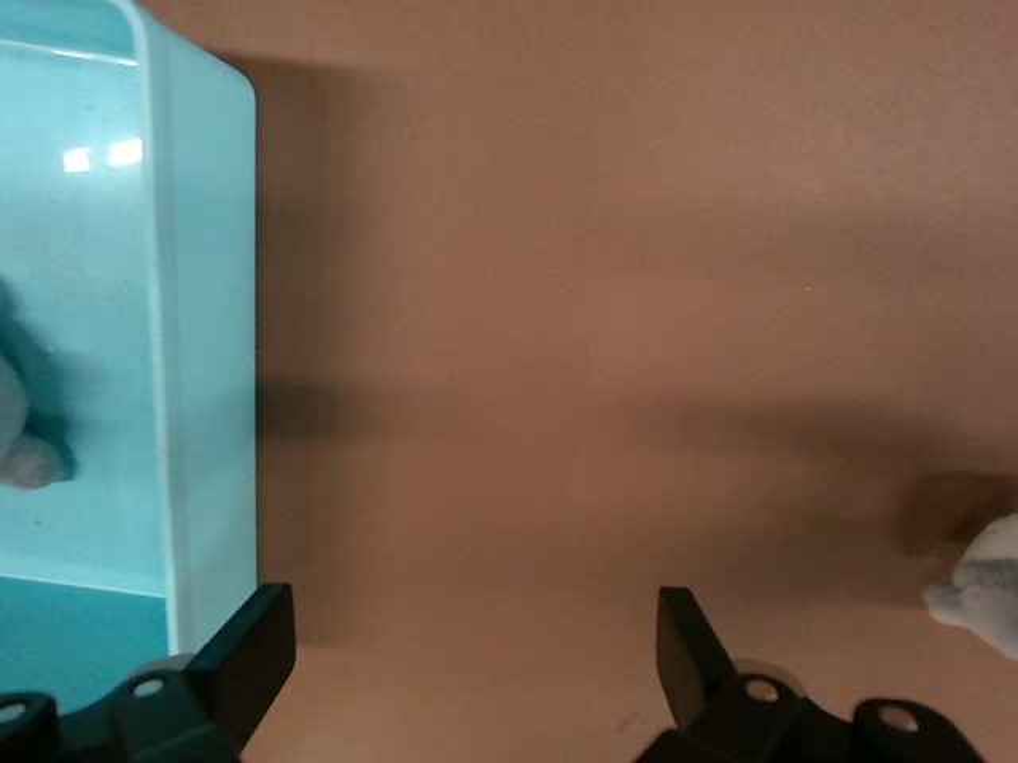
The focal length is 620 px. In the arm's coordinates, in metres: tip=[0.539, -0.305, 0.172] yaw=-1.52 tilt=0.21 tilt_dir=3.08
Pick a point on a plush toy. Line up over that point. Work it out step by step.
Plush toy: pixel (29, 461)
Where the gripper would land: (501, 410)
Error right in the image ~ -0.259 m
Error up in the image ~ -0.023 m
Image right, in the arm's axes = (cos(yaw), sin(yaw)) = (cos(-1.52), sin(-1.52)) = (0.051, -0.999)
Image up, in the arm's axes = (-sin(yaw), cos(yaw)) = (0.999, 0.051)
Move = error right * image right + error up * image up = -0.259 * (0.051, -0.999) + (-0.023) * (0.999, 0.051) = (-0.036, 0.258) m
Goal = tip + move = (0.539, -0.305) + (-0.036, 0.258) = (0.503, -0.047) m
Length of the move = sqrt((-0.036)**2 + 0.258**2) = 0.260 m
Lined up before the move (within 0.02 m)? 0.260 >= 0.02, so no
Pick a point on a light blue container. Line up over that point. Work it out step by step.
Light blue container: pixel (75, 563)
Where the gripper would land: (501, 410)
Error right in the image ~ -0.262 m
Error up in the image ~ -0.097 m
Image right, in the arm's axes = (cos(yaw), sin(yaw)) = (cos(-1.52), sin(-1.52)) = (0.051, -0.999)
Image up, in the arm's axes = (-sin(yaw), cos(yaw)) = (0.999, 0.051)
Move = error right * image right + error up * image up = -0.262 * (0.051, -0.999) + (-0.097) * (0.999, 0.051) = (-0.110, 0.257) m
Goal = tip + move = (0.539, -0.305) + (-0.110, 0.257) = (0.429, -0.048) m
Length of the move = sqrt((-0.110)**2 + 0.257**2) = 0.280 m
Lined up before the move (within 0.02 m)? 0.280 >= 0.02, so no
